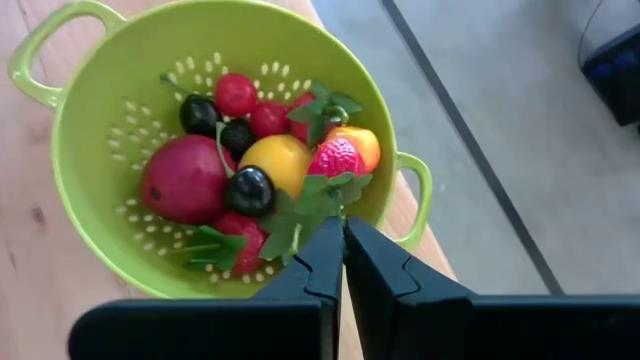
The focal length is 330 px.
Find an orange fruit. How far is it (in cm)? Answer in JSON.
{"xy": [361, 136], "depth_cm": 16.0}
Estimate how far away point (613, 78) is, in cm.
188.7
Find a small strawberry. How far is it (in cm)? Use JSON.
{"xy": [234, 224], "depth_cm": 15.5}
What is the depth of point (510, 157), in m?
1.601
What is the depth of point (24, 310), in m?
0.275
